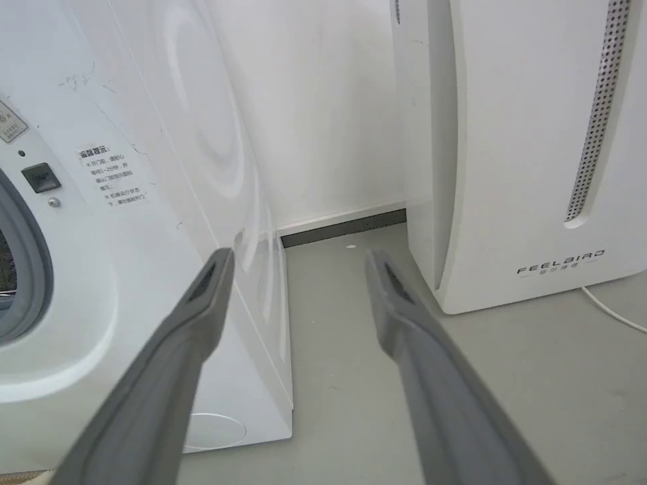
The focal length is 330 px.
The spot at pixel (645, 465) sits 41.7 centimeters from the camera.
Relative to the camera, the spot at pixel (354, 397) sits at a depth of 55.9 centimeters.
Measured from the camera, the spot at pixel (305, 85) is 69.7 centimeters away.
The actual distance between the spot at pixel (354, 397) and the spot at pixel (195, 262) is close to 39.9 centimeters.
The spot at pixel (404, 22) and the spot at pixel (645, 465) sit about 64.2 centimeters from each other.
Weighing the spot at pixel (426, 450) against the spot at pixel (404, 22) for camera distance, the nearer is the spot at pixel (426, 450).
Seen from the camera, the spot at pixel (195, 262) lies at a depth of 28.6 centimeters.
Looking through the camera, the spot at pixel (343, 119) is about 74.4 centimeters away.
